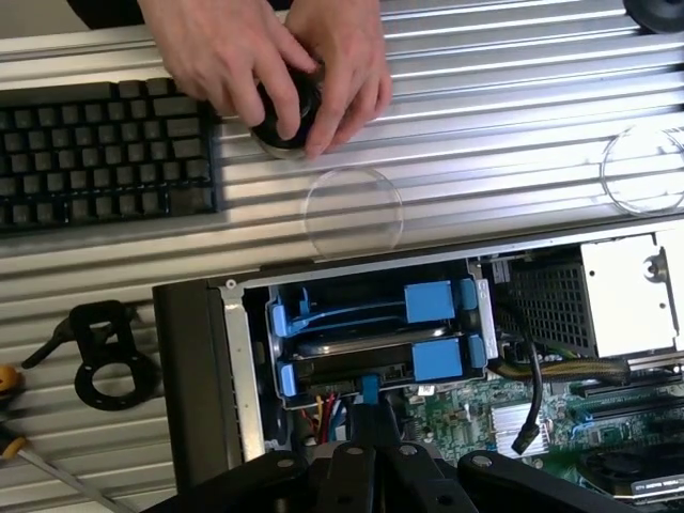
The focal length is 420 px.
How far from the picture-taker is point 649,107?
418 millimetres

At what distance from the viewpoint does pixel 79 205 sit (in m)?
0.347

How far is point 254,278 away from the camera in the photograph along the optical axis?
214 mm

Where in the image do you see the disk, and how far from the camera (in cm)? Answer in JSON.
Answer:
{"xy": [369, 359], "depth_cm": 23.5}

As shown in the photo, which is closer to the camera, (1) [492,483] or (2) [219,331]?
(1) [492,483]

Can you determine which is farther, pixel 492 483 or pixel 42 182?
pixel 42 182

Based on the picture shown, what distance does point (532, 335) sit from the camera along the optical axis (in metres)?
0.294

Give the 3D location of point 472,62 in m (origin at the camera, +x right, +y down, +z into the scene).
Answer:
(0.130, -0.197, 0.412)

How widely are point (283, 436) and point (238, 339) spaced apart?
0.253 feet

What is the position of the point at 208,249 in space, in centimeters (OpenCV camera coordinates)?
(-12.2, -1.1, 38.7)

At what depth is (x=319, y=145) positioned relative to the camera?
0.366 m

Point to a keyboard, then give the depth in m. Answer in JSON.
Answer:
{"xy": [102, 155], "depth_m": 0.356}

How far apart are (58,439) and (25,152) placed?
255mm

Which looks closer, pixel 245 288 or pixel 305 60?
pixel 245 288

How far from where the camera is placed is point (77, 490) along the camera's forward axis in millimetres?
371

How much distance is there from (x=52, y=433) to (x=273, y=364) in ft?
0.935

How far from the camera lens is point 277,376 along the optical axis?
0.226m

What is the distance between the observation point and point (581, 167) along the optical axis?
411 mm

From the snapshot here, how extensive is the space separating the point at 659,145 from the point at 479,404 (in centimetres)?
31.5
